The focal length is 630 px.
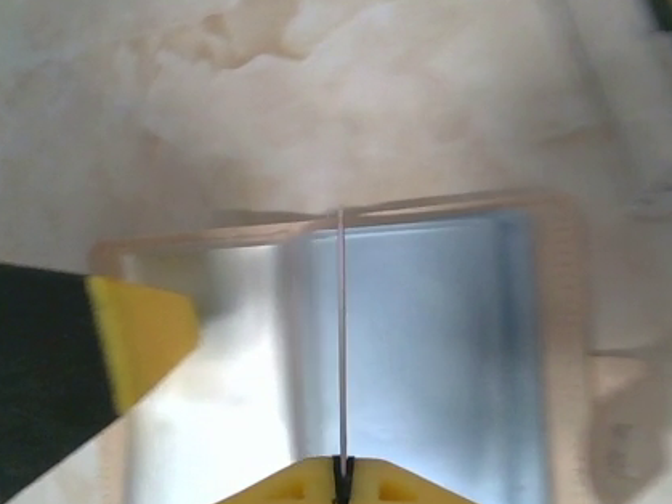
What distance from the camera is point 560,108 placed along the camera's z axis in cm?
16.2

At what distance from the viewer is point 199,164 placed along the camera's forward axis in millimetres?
220

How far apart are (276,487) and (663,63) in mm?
135

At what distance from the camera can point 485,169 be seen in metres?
0.172

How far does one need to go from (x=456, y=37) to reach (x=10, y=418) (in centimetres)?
14.8

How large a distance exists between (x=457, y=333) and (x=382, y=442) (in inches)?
1.59

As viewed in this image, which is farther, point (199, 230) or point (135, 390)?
point (199, 230)

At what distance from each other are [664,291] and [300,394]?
0.356 feet

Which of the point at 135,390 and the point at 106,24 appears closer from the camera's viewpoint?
the point at 135,390

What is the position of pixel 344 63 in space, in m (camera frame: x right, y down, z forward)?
(0.003, -0.058, 0.194)

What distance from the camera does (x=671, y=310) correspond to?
14.9 centimetres

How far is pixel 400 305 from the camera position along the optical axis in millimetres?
182

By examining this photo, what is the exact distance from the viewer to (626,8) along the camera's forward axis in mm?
155

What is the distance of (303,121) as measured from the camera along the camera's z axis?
0.657ft

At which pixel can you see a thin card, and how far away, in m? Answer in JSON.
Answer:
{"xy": [340, 329], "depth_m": 0.185}

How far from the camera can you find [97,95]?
0.808 ft

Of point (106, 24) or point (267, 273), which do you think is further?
point (106, 24)

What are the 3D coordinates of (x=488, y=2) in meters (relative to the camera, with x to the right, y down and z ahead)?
(0.042, -0.068, 0.172)
